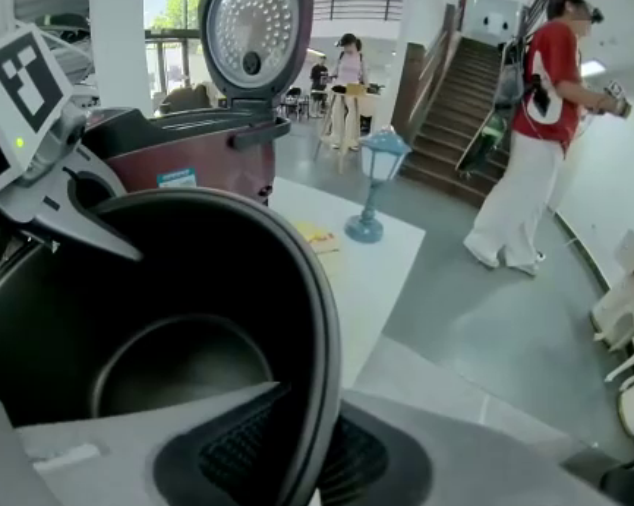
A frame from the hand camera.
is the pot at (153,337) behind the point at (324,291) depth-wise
Yes

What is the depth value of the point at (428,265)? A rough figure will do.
129 cm, roughly.

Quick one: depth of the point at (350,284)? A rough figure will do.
Maybe 31 cm.

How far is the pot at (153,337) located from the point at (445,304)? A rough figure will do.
They're about 125 cm apart.

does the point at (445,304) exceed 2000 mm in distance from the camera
No

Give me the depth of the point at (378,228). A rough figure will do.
Approximately 40 cm.

